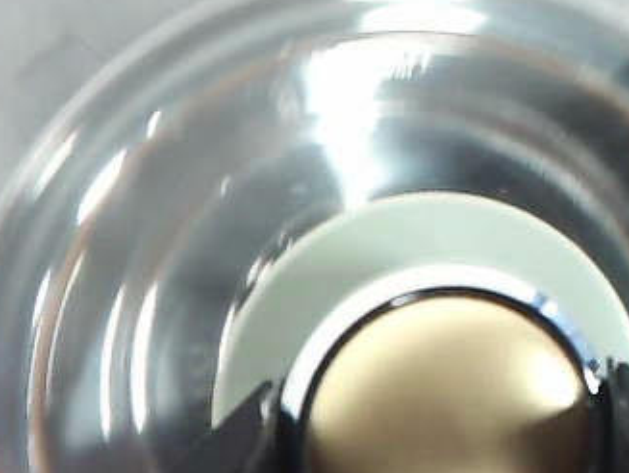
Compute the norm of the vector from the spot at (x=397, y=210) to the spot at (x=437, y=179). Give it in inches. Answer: Somewhere around 1.8 inches.
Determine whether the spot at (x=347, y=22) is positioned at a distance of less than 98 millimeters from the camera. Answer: nope
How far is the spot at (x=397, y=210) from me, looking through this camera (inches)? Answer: The depth is 5.3 inches.
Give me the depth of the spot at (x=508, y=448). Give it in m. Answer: 0.103 meters, roughly.
